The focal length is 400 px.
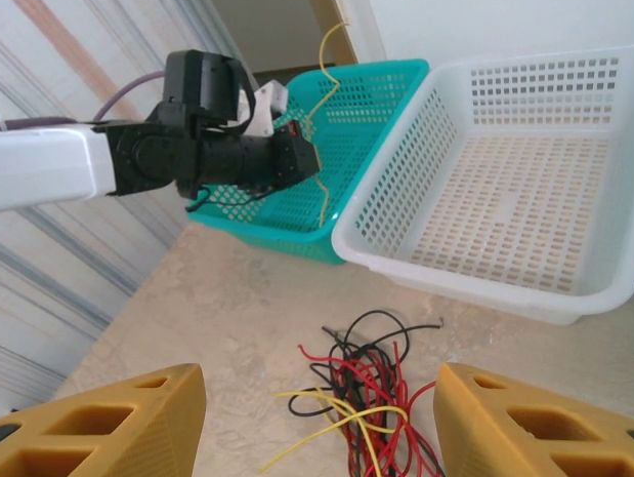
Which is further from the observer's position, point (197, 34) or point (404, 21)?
point (197, 34)

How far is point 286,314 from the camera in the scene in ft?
1.731

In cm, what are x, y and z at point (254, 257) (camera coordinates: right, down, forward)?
(-9.7, 3.0, 62.4)

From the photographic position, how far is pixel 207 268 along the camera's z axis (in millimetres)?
656

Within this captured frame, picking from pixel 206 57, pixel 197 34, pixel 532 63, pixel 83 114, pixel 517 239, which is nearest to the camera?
pixel 206 57

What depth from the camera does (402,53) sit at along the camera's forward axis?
0.735m

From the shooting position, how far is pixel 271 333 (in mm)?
518

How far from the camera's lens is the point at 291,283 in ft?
1.831

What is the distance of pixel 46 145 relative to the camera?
289mm

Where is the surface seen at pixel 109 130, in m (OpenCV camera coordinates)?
(-0.163, -0.084, 0.315)

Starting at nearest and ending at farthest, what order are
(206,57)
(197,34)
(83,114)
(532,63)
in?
(206,57) → (532,63) → (83,114) → (197,34)

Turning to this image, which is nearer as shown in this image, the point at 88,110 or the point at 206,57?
the point at 206,57

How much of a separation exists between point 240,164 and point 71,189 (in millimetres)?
161

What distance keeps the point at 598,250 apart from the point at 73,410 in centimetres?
44.8

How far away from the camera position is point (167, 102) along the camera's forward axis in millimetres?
382

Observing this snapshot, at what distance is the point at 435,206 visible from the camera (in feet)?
1.739

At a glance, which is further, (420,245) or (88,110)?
(88,110)

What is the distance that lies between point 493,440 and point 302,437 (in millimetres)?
395

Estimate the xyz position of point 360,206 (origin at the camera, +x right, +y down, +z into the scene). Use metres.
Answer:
(0.048, -0.035, 0.452)

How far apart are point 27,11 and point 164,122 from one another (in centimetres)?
39.3

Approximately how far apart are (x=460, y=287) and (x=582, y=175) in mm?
258

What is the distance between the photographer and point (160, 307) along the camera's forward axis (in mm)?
643

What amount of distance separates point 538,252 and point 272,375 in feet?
1.077
